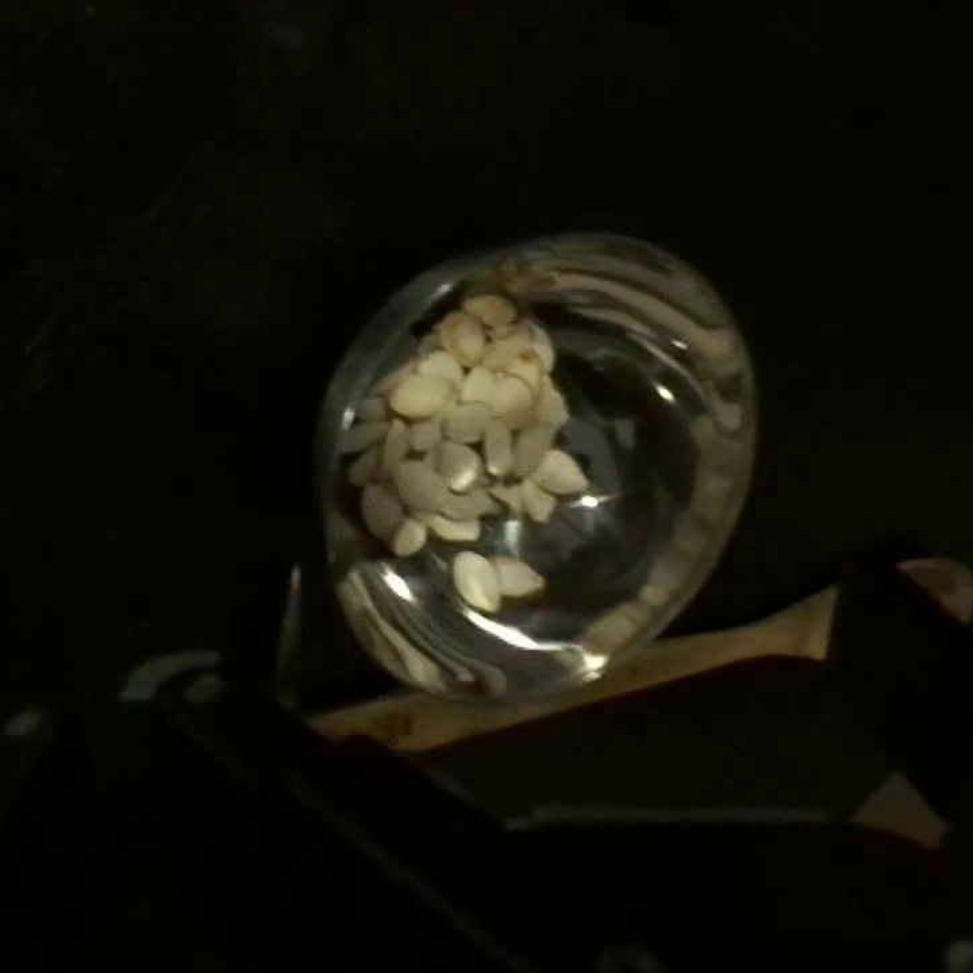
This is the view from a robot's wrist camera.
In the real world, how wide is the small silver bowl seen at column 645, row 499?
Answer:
11.4 centimeters.
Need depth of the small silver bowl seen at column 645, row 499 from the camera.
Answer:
27.4 centimeters.
